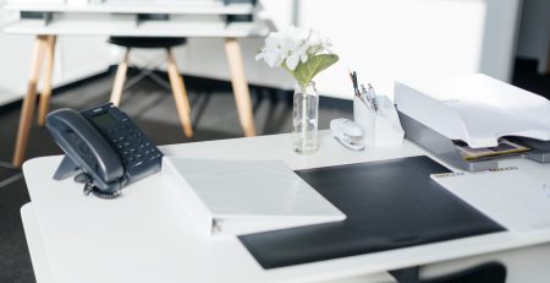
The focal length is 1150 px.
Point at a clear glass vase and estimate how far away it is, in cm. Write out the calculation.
Location: (306, 119)
Edges: (304, 153), (311, 81)
Apparent span = √((311 − 304)² + (153 − 81)²) = 72 px
True span ≈ 17.1 cm
Distance from the camera = focal length × true span / apparent span = 1150 × 17.1 / 72 = 273.1 cm
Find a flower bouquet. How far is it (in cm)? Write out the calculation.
Location: (303, 70)
Edges: (295, 27), (309, 153)
Apparent span = √((309 − 295)² + (153 − 27)²) = 127 px
True span ≈ 28.6 cm
Distance from the camera = focal length × true span / apparent span = 1150 × 28.6 / 127 = 259.0 cm
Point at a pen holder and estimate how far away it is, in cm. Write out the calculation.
Location: (379, 123)
Edges: (353, 97), (400, 145)
Apparent span = √((400 − 353)² + (145 − 97)²) = 67 px
True span ≈ 16.0 cm
Distance from the camera = focal length × true span / apparent span = 1150 × 16.0 / 67 = 274.6 cm
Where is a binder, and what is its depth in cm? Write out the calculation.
Location: (243, 196)
Edges: (163, 177), (344, 216)
Apparent span = √((344 − 163)² + (216 − 177)²) = 185 px
True span ≈ 37.7 cm
Distance from the camera = focal length × true span / apparent span = 1150 × 37.7 / 185 = 234.4 cm
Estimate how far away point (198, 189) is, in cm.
234.1
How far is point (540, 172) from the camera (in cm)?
260.0
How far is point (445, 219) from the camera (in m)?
2.332
